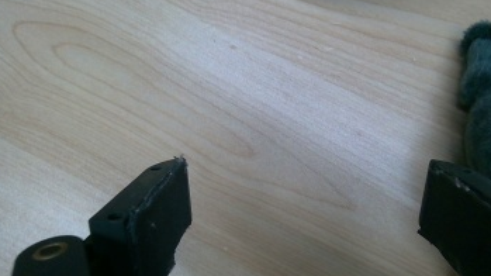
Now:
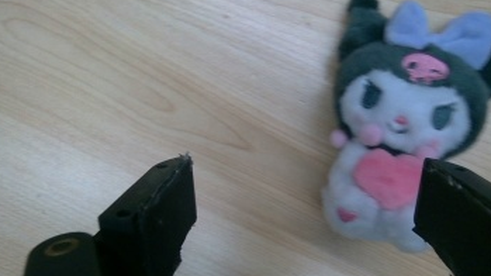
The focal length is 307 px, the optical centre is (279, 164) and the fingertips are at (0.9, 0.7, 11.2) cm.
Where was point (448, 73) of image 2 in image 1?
out of view
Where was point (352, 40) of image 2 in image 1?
[488, 74]
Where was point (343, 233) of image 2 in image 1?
out of view
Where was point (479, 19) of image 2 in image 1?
out of view
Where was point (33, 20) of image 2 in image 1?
[88, 45]
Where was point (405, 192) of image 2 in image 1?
out of view
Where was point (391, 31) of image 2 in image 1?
out of view
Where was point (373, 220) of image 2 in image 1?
out of view
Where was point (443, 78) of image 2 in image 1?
out of view
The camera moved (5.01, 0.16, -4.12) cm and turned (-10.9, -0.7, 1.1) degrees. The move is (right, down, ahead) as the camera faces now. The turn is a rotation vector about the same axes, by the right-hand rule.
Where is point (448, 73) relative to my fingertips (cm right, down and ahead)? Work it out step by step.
In image 1: out of view, so can't triangulate
Depth by eye ≈ 13.5 cm
Right of the camera = (x - centre x) × depth / focal length = (448 - 279) × 13.5 / 307 = 7.4 cm
Down from the camera = (y - centre y) × depth / focal length = (73 - 164) × 13.5 / 307 = -4.0 cm
Offset = (right, down, depth) - fingertips = (7.4, -4.0, 13.5) - (0.9, 0.7, 11.2) = (6.5, -4.7, 2.3) cm
Between the fingers? no
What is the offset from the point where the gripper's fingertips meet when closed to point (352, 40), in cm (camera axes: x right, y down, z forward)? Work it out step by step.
In image 1: (488, 74)
Lens distortion: small
Without the rotation = (488, 74) rotated by (10.9, 0.7, -1.1) degrees = (508, 0)
Shift in x = 508 - 352 = 156 px
Pixels from centre = 508 - 279 = 229 px
Depth = (focal length × move right - pixels from centre × move ahead) / shift = (307 × 5.01 - 229 × (-4.12)) / 156 = (1538.07 - (-943.48)) / 156 = 2481.55 / 156 = 15.9 cm
Right of the camera = (x - centre x) × depth / focal length = (352 - 279) × 15.9 / 307 = 3.8 cm
Down from the camera = (y - centre y) × depth / focal length = (40 - 164) × 15.9 / 307 = -6.4 cm
Offset = (right, down, depth) - fingertips = (3.8, -6.4, 15.9) - (0.9, 0.7, 11.2) = (2.9, -7.1, 4.7) cm
Between the fingers? no
